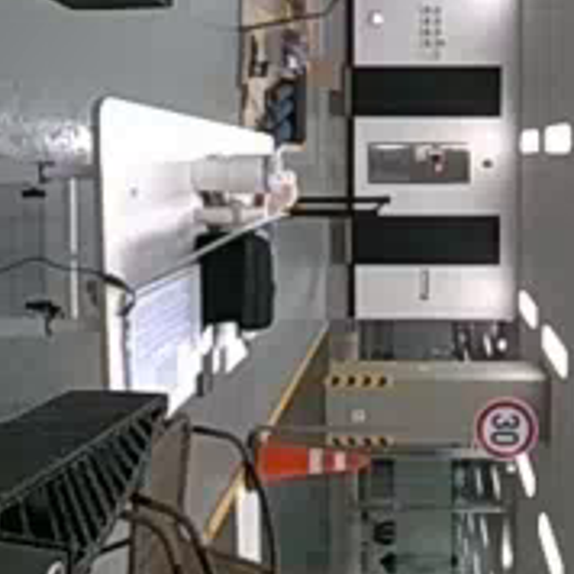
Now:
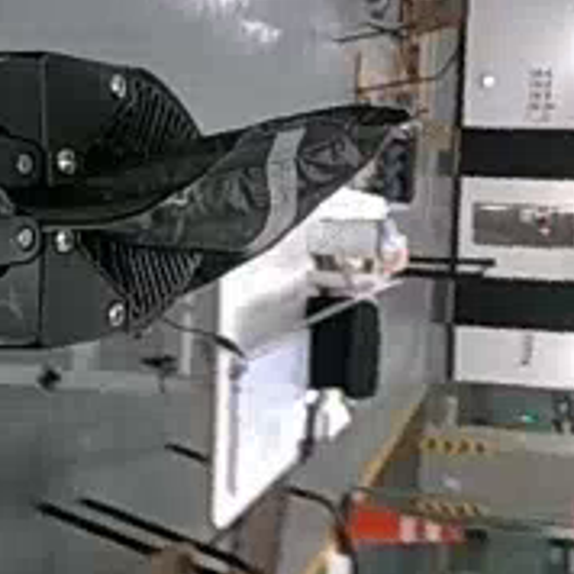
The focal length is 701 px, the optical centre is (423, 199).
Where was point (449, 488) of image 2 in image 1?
[356, 422]
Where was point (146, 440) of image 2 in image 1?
[35, 386]
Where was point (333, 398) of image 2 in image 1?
[229, 332]
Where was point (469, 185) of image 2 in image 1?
[362, 124]
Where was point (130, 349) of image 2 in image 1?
[9, 294]
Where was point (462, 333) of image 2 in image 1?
[362, 272]
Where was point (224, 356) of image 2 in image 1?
[111, 294]
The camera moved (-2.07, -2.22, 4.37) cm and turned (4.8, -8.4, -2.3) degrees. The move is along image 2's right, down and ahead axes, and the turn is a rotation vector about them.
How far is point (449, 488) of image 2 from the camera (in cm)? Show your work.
Match in image 1: (356, 422)
Lens distortion: small
Corrected for the turn = (356, 422) rotated by (-4.8, 8.4, 2.3) degrees = (448, 487)
Parallax in x = 448 - 449 = -1 px, too small to triangulate
Depth ~ 745.7 cm
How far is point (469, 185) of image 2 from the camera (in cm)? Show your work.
Match in image 1: (362, 124)
Lens distortion: small
Corrected for the turn = (362, 124) rotated by (-4.8, 8.4, 2.3) degrees = (467, 183)
Parallax in x = 467 - 469 = -2 px, too small to triangulate
Depth ~ 954.6 cm
